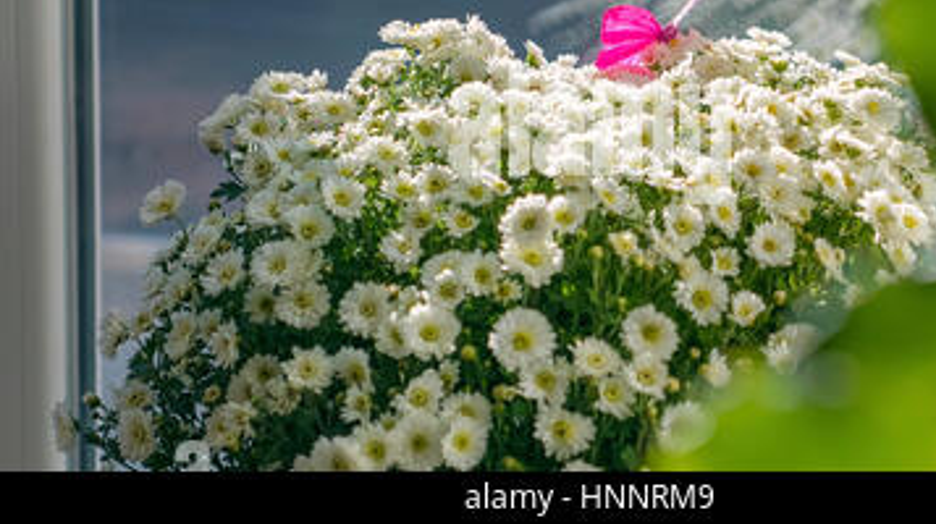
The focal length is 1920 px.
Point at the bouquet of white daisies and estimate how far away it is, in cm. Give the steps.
Position in the image: (507, 255)
Edge pixels: (58, 412), (924, 153)
Apparent span = √((924 − 58)² + (412 − 153)²) = 904 px
Physical span ≈ 37.4 cm
Depth = focal length × physical span / apparent span = 1920 × 37.4 / 904 = 79.4 cm
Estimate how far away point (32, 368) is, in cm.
98.6
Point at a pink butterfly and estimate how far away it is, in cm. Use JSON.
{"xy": [641, 35], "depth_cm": 93.5}
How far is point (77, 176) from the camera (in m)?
1.029
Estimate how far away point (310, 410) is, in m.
0.763
